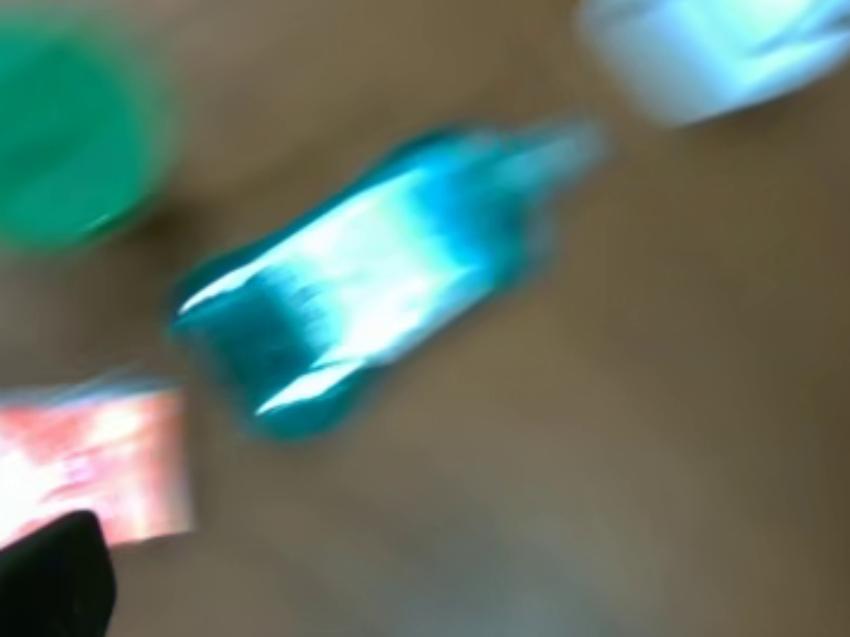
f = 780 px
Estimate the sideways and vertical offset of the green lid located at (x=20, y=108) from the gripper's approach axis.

Left: 12.8 cm; up: 2.3 cm.

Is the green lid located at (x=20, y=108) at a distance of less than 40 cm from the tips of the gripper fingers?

Yes.

